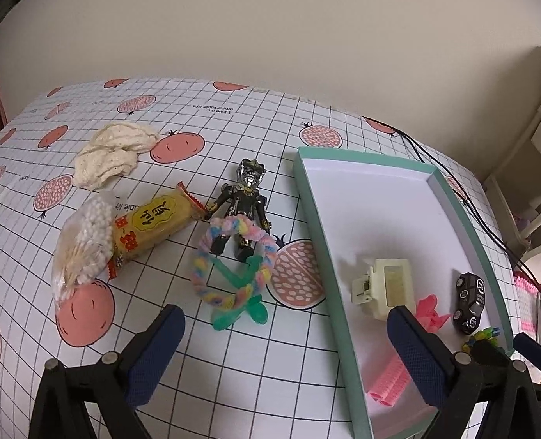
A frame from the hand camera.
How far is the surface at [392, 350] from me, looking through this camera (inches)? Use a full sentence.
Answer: The surface at [392, 350] appears at a camera distance of 6.9 in.
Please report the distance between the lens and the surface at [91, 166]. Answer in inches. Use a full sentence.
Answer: The distance between the lens and the surface at [91, 166] is 8.5 in.
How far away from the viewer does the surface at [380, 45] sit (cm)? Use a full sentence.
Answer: The camera is separated from the surface at [380, 45] by 31.7 cm.
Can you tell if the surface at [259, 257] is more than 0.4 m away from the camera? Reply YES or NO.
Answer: NO
